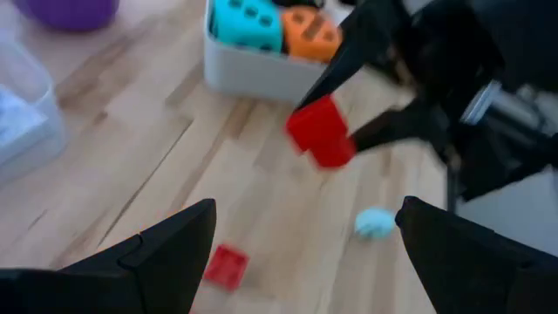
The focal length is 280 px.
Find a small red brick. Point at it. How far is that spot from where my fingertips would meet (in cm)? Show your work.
Where the fingertips would meet: pixel (307, 209), depth ≈ 11.0 cm
Small red brick: pixel (226, 263), depth ≈ 25.5 cm
Forward = object depth − fingertip depth = 25.5 − 11.0 = 14.5 cm
Right of the fingertips ≈ -6.0 cm
Down from the fingertips ≈ 7.5 cm
Total distance = √(forward² + right² + down²) = √(14.5² + (-6.0)² + 7.5²) = 17.4 cm
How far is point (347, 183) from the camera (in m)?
0.368
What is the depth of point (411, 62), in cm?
17.9
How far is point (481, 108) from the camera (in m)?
0.165
